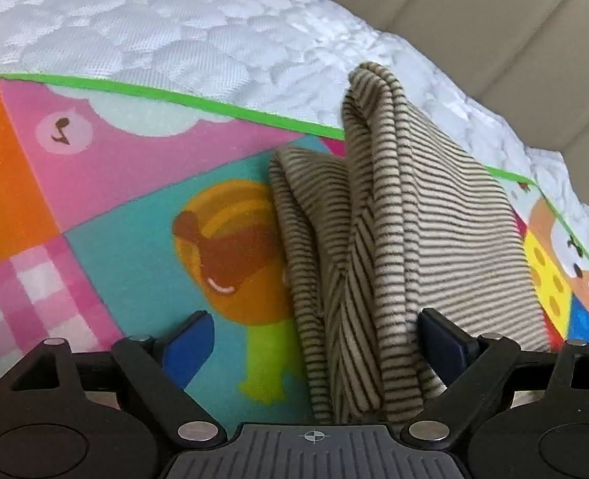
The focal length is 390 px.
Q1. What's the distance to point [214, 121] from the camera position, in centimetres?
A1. Approximately 23.3 cm.

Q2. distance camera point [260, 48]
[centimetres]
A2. Approximately 32.8 cm.

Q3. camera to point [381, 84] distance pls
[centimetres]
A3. Approximately 15.5 cm.

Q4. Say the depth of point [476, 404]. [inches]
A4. Approximately 2.7 in.

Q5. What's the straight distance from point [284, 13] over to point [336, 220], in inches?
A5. Approximately 13.8 in.

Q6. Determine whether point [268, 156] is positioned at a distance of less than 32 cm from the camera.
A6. Yes.

